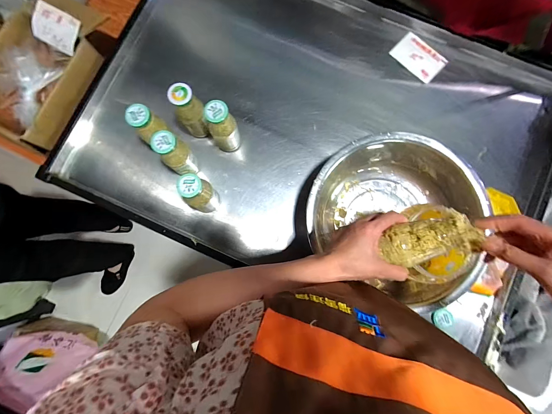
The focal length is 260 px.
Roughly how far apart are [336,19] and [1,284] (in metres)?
1.150

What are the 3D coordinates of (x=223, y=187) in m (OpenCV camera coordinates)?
(-0.141, -0.052, 0.693)

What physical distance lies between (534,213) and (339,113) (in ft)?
1.866

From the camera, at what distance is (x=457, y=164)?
0.579 metres

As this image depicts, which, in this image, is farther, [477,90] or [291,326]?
[477,90]

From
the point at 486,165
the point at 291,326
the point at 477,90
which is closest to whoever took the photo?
the point at 291,326

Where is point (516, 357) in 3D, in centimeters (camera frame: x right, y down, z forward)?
(90.4, 56.6, 97.9)

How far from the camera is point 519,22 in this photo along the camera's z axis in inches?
24.99

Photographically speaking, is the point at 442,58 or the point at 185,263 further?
the point at 185,263

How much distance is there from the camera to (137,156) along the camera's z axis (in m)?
0.708

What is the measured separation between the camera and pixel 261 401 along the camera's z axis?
14.6cm

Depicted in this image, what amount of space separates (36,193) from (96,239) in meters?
0.580

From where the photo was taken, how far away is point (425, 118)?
2.426 ft

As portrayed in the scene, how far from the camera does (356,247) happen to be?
344 mm

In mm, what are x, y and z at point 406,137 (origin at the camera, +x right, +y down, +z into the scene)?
(296, -158, 592)

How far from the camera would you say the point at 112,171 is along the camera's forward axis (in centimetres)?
70.8

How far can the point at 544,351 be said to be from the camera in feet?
3.027

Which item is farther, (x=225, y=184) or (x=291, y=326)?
(x=225, y=184)

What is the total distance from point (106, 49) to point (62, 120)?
223 mm

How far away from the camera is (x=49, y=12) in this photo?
2.174ft

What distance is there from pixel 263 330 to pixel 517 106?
91.1cm

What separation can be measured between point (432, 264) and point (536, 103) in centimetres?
56.1

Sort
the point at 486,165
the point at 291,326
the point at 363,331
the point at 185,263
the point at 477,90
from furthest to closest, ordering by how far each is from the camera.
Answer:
the point at 185,263
the point at 486,165
the point at 477,90
the point at 363,331
the point at 291,326
